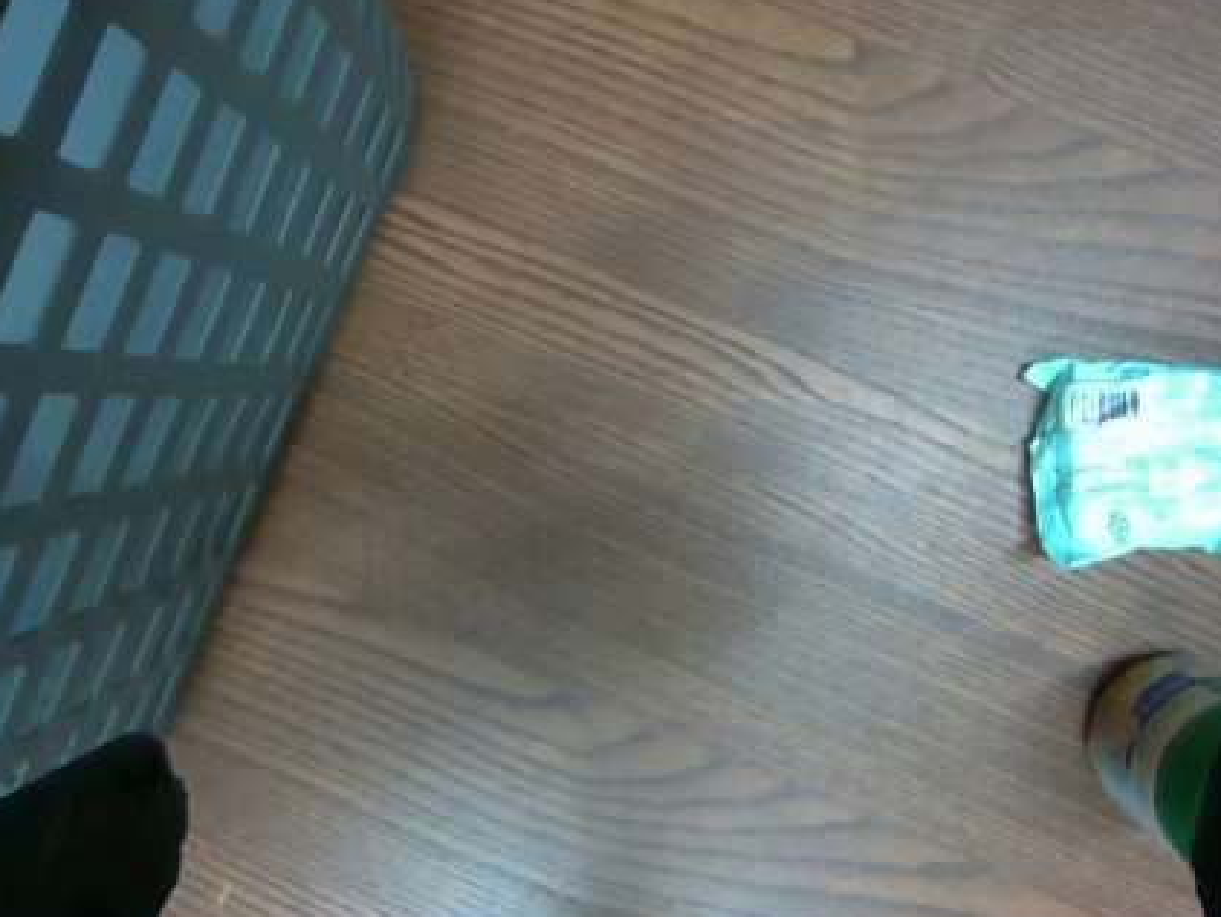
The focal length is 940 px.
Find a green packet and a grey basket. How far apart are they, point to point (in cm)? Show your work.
Green packet: pixel (1190, 458), depth ≈ 33.9 cm
Grey basket: pixel (7, 409), depth ≈ 18.2 cm
Gap in the image plane ≈ 32.3 cm
Depth gap = 33.9 - 18.2 = 15.7 cm
Total distance = √(gap in the image plane² + depth gap²) = √(32.3² + 15.7²) = 35.9 cm
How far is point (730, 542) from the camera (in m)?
0.38
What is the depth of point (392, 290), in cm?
38.7
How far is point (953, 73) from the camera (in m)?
0.37
